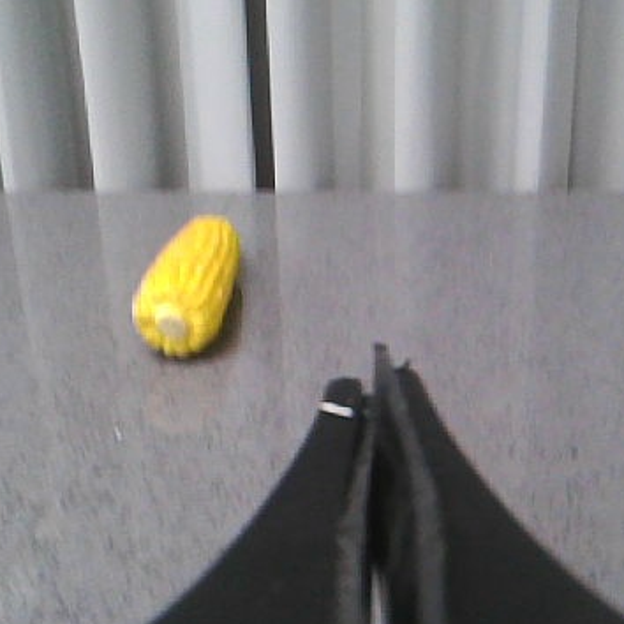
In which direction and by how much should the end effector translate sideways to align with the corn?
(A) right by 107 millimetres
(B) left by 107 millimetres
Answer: B
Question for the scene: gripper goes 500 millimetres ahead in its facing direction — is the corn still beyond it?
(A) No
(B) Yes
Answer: A
